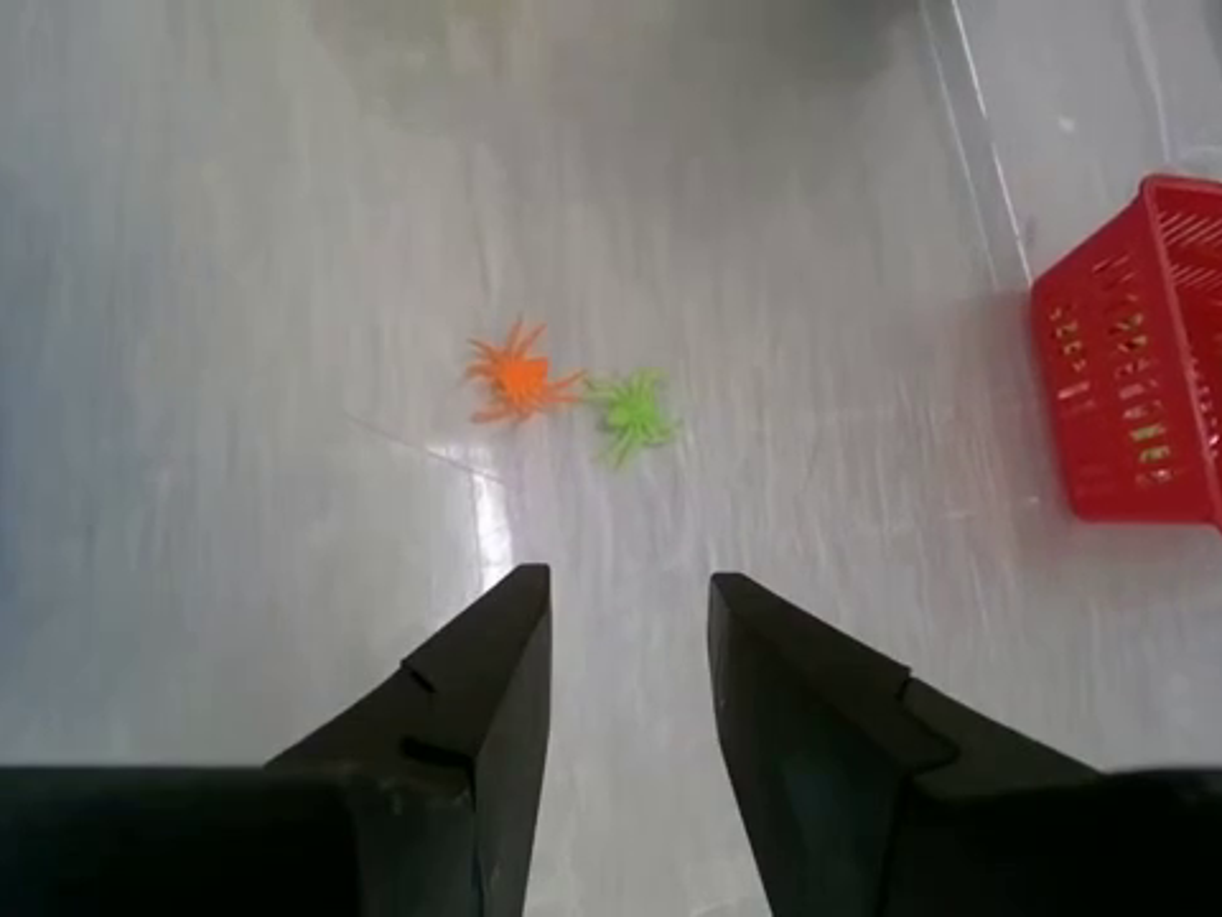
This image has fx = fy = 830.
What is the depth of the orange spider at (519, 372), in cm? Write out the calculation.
Physical size ≈ 2.3 cm
Edge pixels: (507, 339), (534, 413)
Size in pixels = √((534 - 507)² + (413 - 339)²) = 79 px
Depth = focal length × physical size / size in pixels = 830 × 2.3 / 79 = 24.2 cm
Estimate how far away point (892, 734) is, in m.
0.063
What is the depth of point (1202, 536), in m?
0.306
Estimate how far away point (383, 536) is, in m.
0.210
